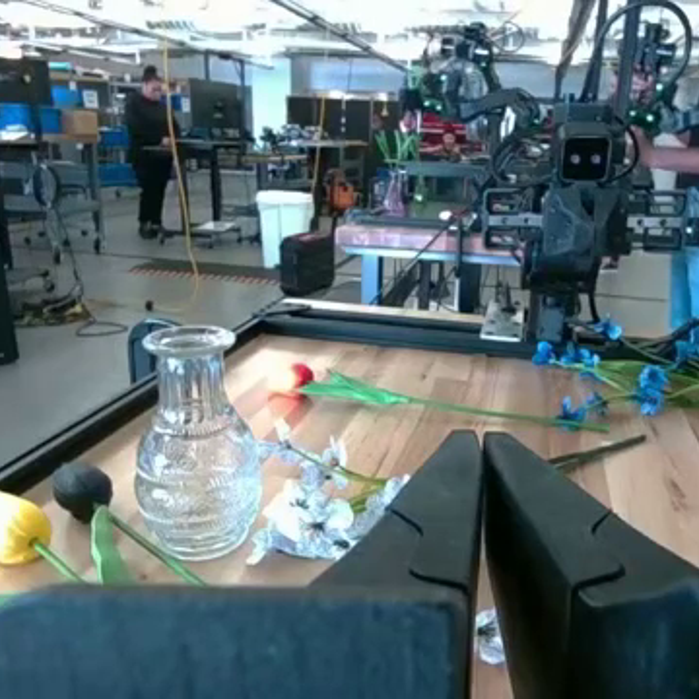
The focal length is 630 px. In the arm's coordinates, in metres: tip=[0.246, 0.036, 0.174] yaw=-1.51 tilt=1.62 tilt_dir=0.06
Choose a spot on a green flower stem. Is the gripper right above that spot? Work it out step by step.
Green flower stem: pixel (37, 544)
Going straight down, the gripper lands: below the picture
Offset right in the picture: about -0.235 m
Offset up in the picture: about 0.218 m
Picture right, in the arm's axes = (cos(yaw), sin(yaw)) = (cos(-1.51), sin(-1.51)) = (0.061, -0.998)
Picture up, in the arm's axes = (-sin(yaw), cos(yaw)) = (0.998, 0.061)
Move = offset right * picture right + offset up * picture up = -0.235 * (0.061, -0.998) + 0.218 * (0.998, 0.061) = (0.203, 0.248) m
New position = tip + move = (0.246, 0.036) + (0.203, 0.248) = (0.449, 0.284) m
Distance to move = sqrt(0.203^2 + 0.248^2) = 0.320 m
Lined up (within 0.02 m)? 0.320 >= 0.02, so no
